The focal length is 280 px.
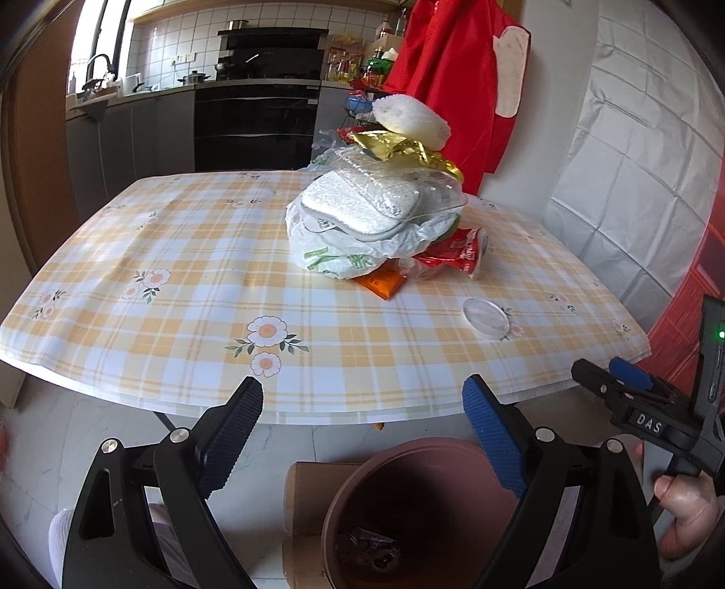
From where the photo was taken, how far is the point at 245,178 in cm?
55.5

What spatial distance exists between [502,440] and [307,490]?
50.2cm

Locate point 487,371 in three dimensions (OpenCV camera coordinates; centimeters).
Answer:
(13.2, 7.4, 26.3)

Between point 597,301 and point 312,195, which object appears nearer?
point 312,195

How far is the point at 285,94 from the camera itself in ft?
4.834

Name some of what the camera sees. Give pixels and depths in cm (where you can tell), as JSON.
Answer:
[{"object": "red cloth", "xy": [453, 68]}, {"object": "orange wrapper", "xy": [381, 283], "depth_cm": 32.4}, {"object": "desk", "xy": [181, 281], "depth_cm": 28.1}, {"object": "cardboard box", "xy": [308, 490], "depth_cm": 43.6}]

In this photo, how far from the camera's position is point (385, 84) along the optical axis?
0.661 metres

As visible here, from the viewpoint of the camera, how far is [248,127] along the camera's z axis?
159.0 cm

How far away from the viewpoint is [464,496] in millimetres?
327

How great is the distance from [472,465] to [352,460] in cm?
39.1

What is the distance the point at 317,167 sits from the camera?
122.0 centimetres

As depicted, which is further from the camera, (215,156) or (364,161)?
(215,156)

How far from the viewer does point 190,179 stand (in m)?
0.528

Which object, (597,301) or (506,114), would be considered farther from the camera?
(506,114)

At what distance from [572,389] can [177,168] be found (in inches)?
108.70

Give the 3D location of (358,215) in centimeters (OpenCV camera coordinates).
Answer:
(-0.2, -8.9, 28.3)

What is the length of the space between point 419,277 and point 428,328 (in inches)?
3.63

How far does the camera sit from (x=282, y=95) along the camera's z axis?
148.0 centimetres
